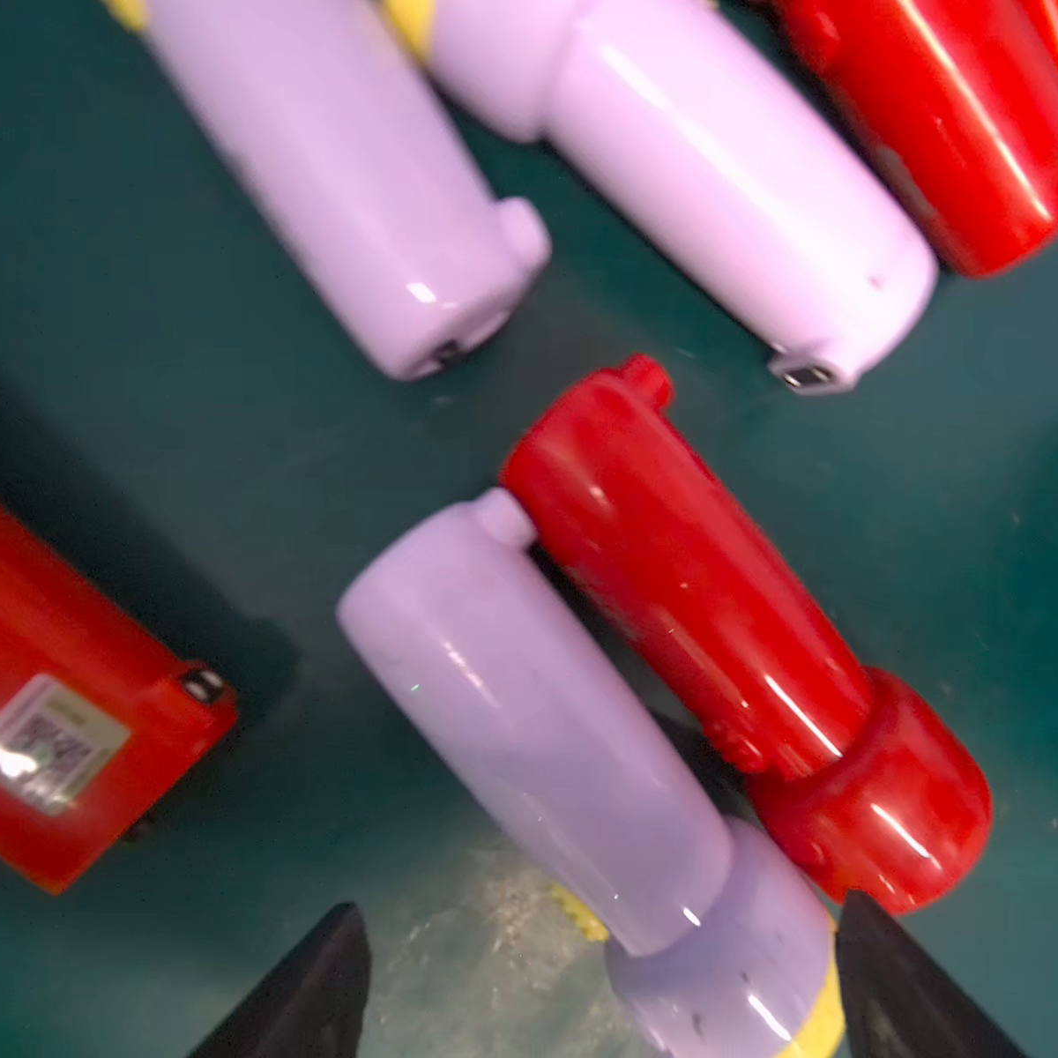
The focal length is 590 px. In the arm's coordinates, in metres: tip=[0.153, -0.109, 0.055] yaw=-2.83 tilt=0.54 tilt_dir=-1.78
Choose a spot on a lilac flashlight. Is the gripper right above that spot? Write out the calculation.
Lilac flashlight: at (540, 733)
Going straight down, the gripper lands at: (580, 860)
Error right in the image ≈ -0.007 m
Error up in the image ≈ 0.022 m
Image right, in the arm's axes = (cos(yaw), sin(yaw)) = (cos(-2.83), sin(-2.83)) = (-0.952, -0.307)
Image up, in the arm's axes = (-sin(yaw), cos(yaw)) = (0.307, -0.952)
Move = error right * image right + error up * image up = -0.007 * (-0.952, -0.307) + 0.022 * (0.307, -0.952) = (0.013, -0.019) m
Target = tip + move = (0.153, -0.109) + (0.013, -0.019) = (0.166, -0.128) m
Distance to move = sqrt(0.013^2 + (-0.019)^2) = 0.023 m
Lined up (within 0.02 m)? 0.023 >= 0.02, so no
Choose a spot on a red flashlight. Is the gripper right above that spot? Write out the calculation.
Red flashlight: at (716, 588)
Going straight down, the gripper lands at: (580, 860)
Error right in the image ≈ 0.027 m
Error up in the image ≈ 0.045 m
Image right, in the arm's axes = (cos(yaw), sin(yaw)) = (cos(-2.83), sin(-2.83)) = (-0.952, -0.307)
Image up, in the arm's axes = (-sin(yaw), cos(yaw)) = (0.307, -0.952)
Move = error right * image right + error up * image up = 0.027 * (-0.952, -0.307) + 0.045 * (0.307, -0.952) = (-0.012, -0.051) m
Target = tip + move = (0.153, -0.109) + (-0.012, -0.051) = (0.141, -0.160) m
Distance to move = sqrt((-0.012)^2 + (-0.051)^2) = 0.052 m
Lined up (within 0.02 m)? 0.052 >= 0.02, so no
